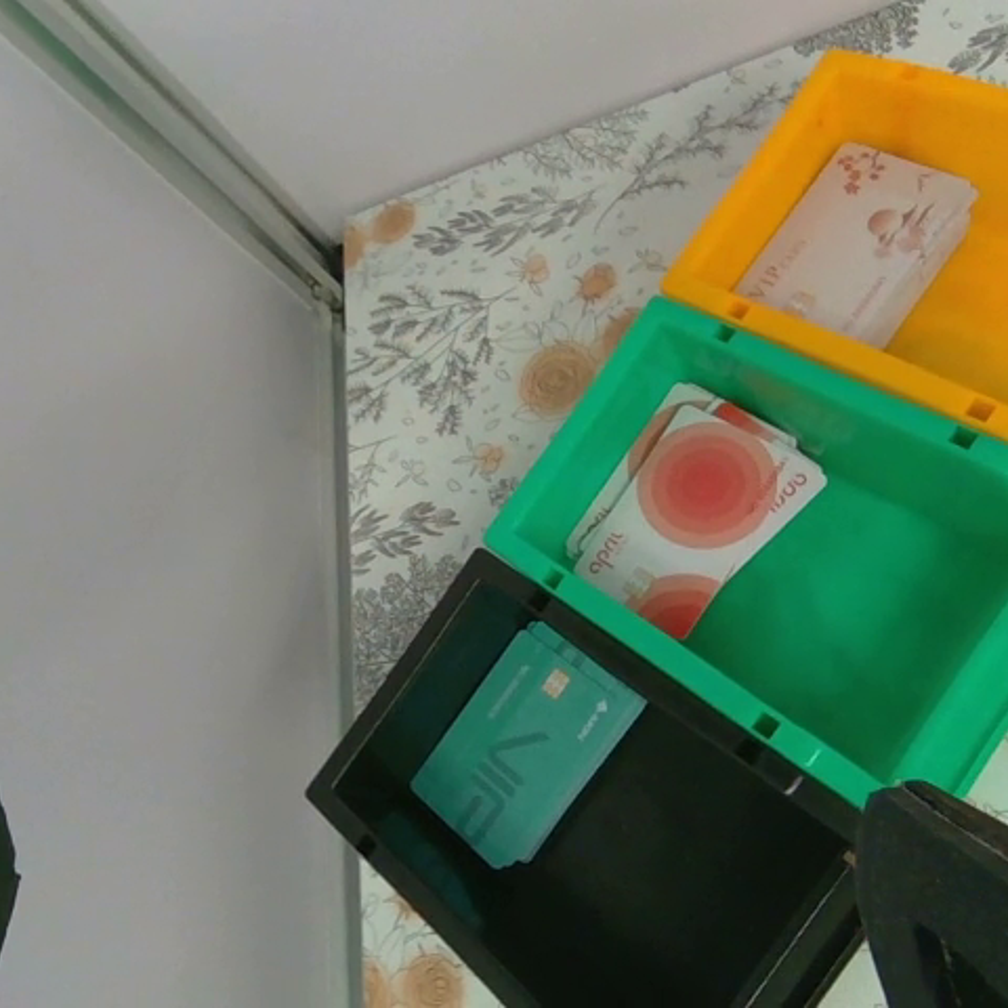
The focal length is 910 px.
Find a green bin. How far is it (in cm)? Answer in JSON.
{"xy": [870, 610], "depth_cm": 35.7}
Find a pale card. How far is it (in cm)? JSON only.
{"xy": [880, 238], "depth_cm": 35.9}
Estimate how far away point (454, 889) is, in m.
0.337
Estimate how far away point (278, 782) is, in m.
0.449
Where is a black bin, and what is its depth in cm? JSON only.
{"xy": [702, 904], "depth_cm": 35.0}
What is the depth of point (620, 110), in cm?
49.1
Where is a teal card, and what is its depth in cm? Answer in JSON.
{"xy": [528, 742], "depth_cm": 38.0}
